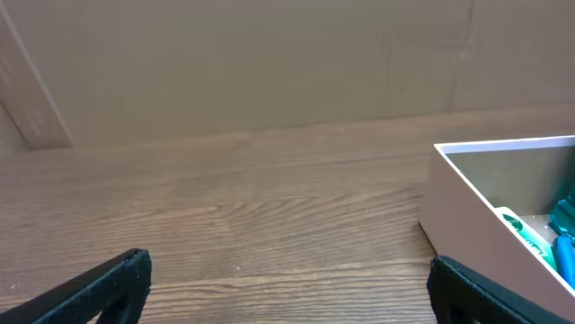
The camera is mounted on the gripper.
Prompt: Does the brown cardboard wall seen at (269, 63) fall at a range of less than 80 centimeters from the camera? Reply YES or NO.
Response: YES

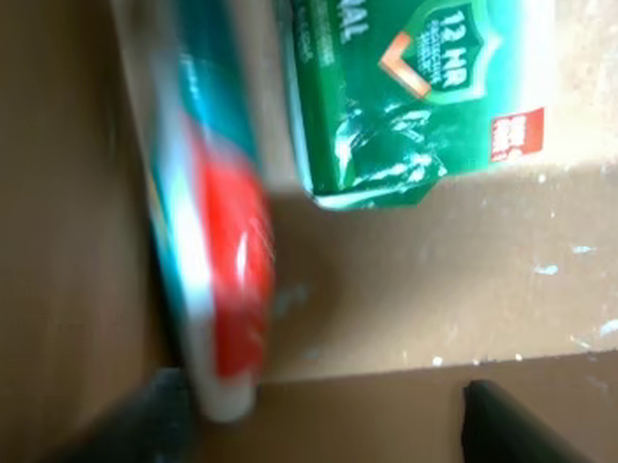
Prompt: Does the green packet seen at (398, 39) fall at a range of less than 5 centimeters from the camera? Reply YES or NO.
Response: NO

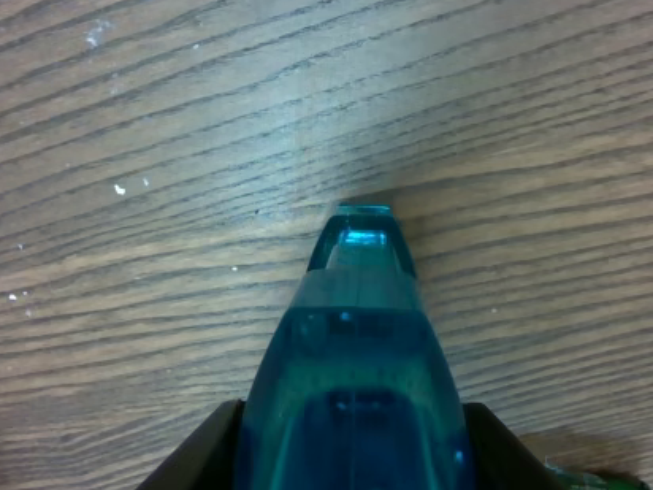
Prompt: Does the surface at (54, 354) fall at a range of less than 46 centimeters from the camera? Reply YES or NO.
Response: YES

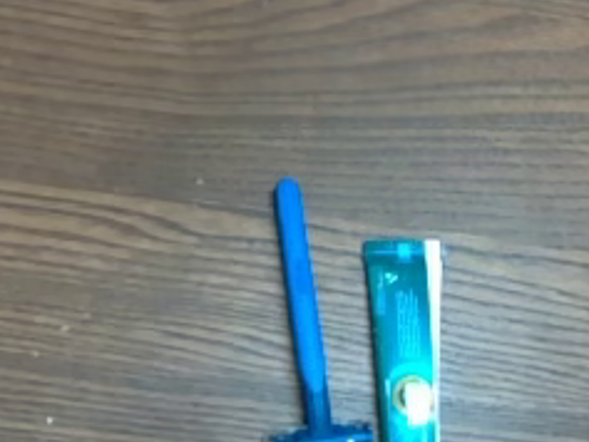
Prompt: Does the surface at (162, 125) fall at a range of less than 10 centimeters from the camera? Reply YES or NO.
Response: NO

